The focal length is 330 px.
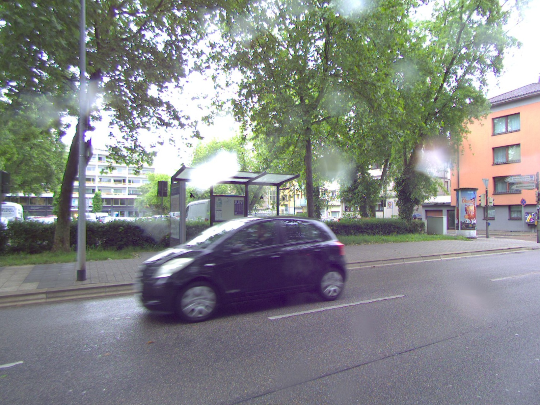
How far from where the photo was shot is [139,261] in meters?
9.25

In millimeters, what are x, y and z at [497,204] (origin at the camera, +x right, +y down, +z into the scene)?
(22075, 168, 31851)

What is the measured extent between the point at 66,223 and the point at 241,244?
8.59 m

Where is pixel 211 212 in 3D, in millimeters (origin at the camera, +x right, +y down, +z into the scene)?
(-2248, 370, 12898)

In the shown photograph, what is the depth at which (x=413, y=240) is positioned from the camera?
15412mm

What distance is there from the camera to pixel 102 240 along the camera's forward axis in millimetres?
13024

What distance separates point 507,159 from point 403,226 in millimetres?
17645

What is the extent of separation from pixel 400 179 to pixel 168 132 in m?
14.4

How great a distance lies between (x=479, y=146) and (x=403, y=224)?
18.7 metres

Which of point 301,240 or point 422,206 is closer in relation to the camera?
point 301,240

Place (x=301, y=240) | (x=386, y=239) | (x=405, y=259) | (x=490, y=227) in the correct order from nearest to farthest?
(x=301, y=240) < (x=405, y=259) < (x=386, y=239) < (x=490, y=227)

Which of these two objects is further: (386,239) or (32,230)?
(386,239)

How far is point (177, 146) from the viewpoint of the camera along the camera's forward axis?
46.6ft

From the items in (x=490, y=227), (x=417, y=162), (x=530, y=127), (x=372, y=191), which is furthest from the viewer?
(x=490, y=227)

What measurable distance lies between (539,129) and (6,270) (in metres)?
37.4

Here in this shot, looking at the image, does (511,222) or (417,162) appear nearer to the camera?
(417,162)

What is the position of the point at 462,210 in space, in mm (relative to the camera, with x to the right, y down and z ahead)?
(12776, 509, 21785)

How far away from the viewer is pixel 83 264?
8542mm

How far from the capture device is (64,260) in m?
9.10

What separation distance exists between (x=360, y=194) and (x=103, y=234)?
19.1m

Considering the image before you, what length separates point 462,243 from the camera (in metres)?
14.7

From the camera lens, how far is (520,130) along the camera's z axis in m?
30.1

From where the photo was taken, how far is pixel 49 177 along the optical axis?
51.8 m
